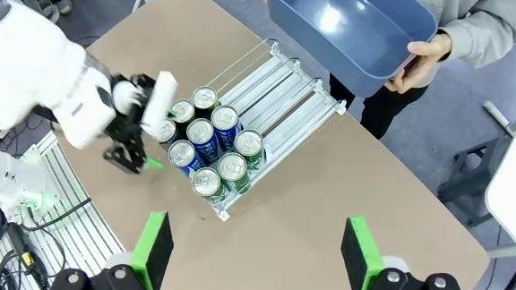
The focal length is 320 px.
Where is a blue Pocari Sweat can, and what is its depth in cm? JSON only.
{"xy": [200, 131], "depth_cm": 59.6}
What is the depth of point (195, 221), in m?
0.68
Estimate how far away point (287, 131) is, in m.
0.73
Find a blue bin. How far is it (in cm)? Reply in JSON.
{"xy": [343, 10], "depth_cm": 59.8}
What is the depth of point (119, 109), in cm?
37.0
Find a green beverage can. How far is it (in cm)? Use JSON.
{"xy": [249, 146], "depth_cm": 58.0}
